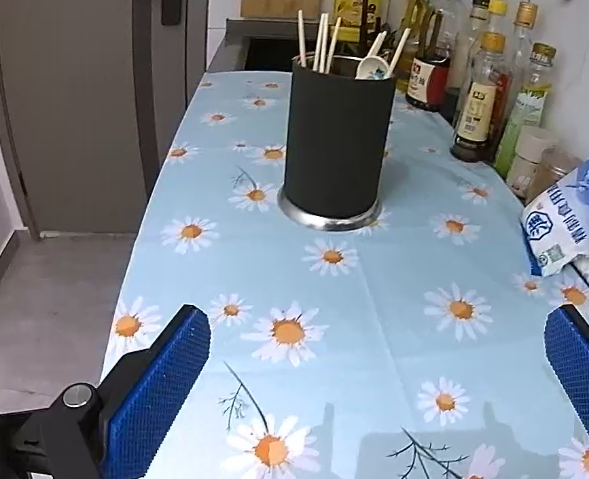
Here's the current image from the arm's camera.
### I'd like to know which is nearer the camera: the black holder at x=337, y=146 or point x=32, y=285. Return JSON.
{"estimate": "black holder at x=337, y=146"}

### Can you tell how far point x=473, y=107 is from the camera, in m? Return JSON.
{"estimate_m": 0.541}

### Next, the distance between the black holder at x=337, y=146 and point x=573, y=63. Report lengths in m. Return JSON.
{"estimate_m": 0.359}

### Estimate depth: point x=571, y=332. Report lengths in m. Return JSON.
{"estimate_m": 0.087}

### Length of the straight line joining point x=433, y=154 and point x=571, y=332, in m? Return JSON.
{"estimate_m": 0.552}

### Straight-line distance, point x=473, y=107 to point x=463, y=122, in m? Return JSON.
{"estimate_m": 0.029}

